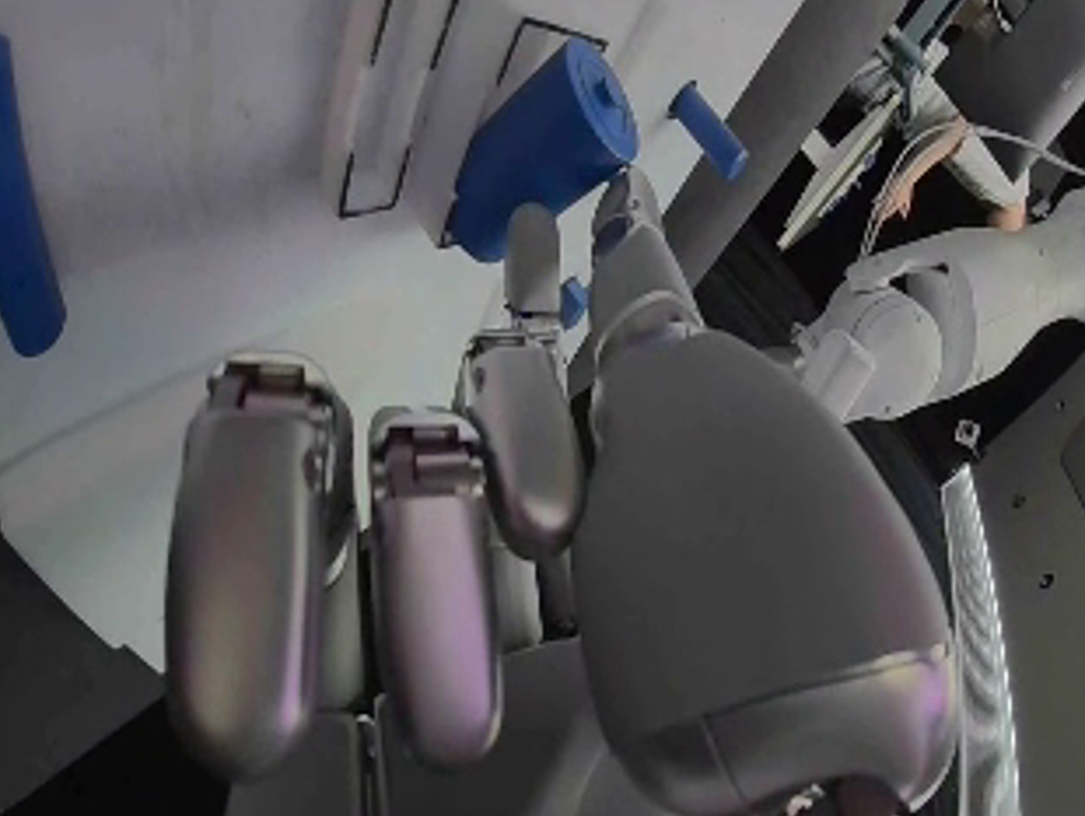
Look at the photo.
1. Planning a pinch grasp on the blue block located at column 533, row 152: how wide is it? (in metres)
0.030 metres
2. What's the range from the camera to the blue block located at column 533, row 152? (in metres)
0.120 metres
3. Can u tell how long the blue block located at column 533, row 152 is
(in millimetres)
66 millimetres
